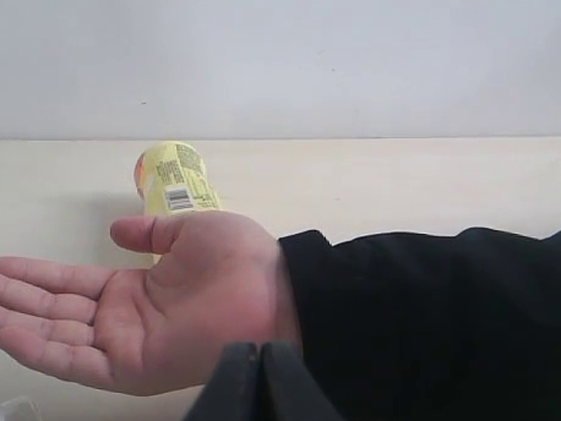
foreground pick, the spot at pixel 190,335 vs the spot at pixel 123,255 - The spot at pixel 190,335.
the spot at pixel 218,258 z distance from camera - 25 cm.
camera range to the spot at pixel 534,302 - 24 cm.
distance camera to the spot at pixel 327,102 - 67 cm.
3D dist the spot at pixel 534,302 to the spot at pixel 452,141 - 49 cm.
the spot at pixel 327,102 to the spot at pixel 123,255 straight line - 30 cm.
depth at the spot at pixel 452,141 - 70 cm.
